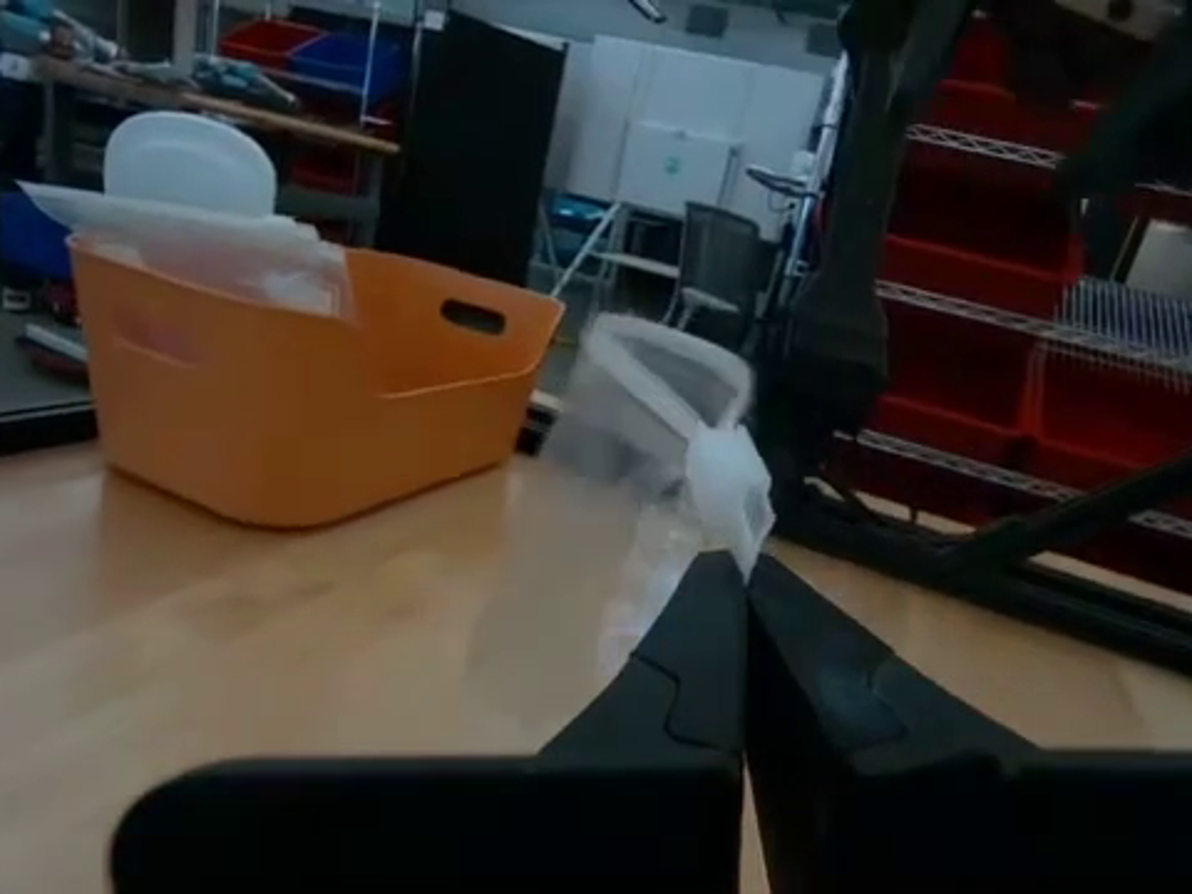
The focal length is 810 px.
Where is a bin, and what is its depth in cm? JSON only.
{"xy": [286, 413], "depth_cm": 38.4}
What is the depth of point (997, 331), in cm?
177.0
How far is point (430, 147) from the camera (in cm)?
381.1
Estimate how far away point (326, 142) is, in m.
3.409
